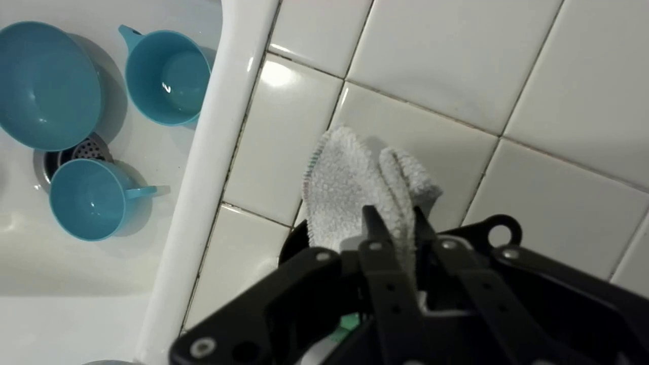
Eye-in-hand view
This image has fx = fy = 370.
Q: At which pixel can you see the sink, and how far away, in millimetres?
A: (203, 147), 270 mm
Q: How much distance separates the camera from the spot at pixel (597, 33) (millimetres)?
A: ~233 mm
